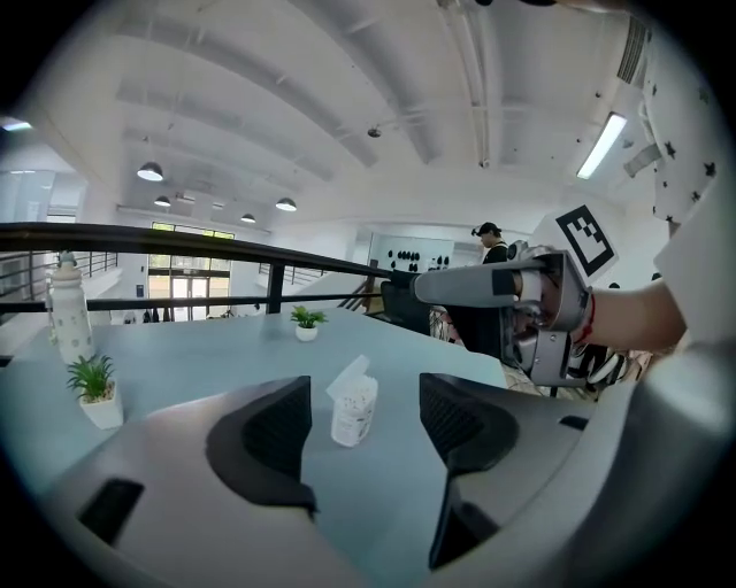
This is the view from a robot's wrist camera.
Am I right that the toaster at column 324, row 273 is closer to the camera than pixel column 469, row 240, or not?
I can't tell, because I don't see any toaster.

Pixel column 243, row 159 or pixel column 275, row 213, farther from camera?
Pixel column 275, row 213.

Depth to pixel column 396, row 261, please. In meters, please.
5.27 meters.

Can you see the container?
Yes.

